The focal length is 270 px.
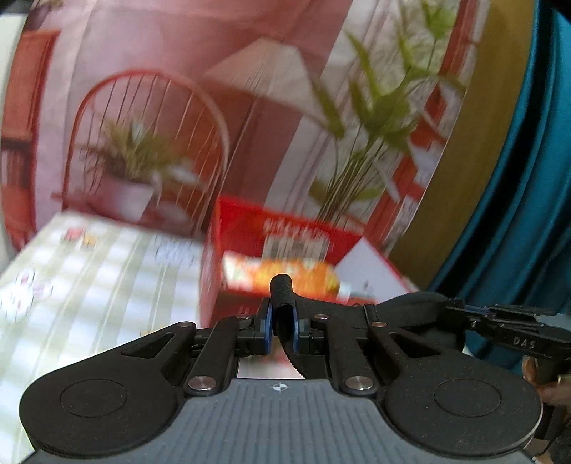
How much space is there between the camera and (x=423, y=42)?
16.83 inches

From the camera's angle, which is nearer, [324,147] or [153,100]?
[153,100]

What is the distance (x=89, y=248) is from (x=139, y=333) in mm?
199

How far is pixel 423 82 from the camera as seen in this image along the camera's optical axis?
0.48 metres

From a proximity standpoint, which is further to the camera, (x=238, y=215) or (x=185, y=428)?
(x=238, y=215)

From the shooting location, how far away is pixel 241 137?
1.671ft

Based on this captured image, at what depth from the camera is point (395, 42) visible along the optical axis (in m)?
0.43

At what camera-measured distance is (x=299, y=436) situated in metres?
0.04

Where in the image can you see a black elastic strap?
(284, 314)

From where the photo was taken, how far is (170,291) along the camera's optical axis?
0.38m

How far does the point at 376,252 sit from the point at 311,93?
34.2 centimetres

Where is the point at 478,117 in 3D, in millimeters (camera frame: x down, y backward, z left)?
(-349, -543, -567)

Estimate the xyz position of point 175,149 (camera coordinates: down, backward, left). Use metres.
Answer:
(-0.186, -0.496, 0.215)

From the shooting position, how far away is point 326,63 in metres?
0.45

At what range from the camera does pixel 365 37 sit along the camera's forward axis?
0.42 meters

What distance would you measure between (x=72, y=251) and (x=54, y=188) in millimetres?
318

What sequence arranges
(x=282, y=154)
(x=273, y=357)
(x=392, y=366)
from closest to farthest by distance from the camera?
(x=392, y=366) → (x=273, y=357) → (x=282, y=154)

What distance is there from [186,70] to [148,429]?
1.821 feet
